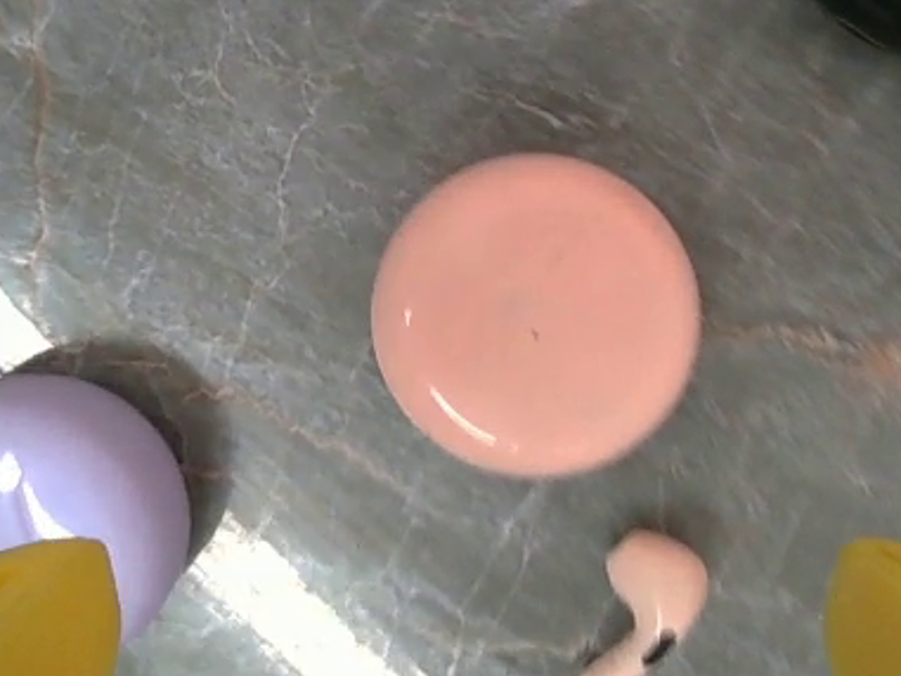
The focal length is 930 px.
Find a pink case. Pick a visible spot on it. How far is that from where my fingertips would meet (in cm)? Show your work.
Where the fingertips would meet: at (472, 580), depth ≈ 9.3 cm
Pink case: at (535, 315), depth ≈ 13.4 cm
Ahead = object depth - fingertip depth = 13.4 - 9.3 = 4.1 cm
Right of the fingertips ≈ 0.9 cm
Down from the fingertips ≈ -2.3 cm
Total distance = sqrt(ahead^2 + right^2 + down^2) = sqrt(4.1^2 + 0.9^2 + (-2.3)^2) = 4.8 cm
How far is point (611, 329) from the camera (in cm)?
13.4
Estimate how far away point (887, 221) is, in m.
0.148
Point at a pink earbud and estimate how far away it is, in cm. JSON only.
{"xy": [646, 618], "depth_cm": 14.8}
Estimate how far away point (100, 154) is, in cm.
15.5
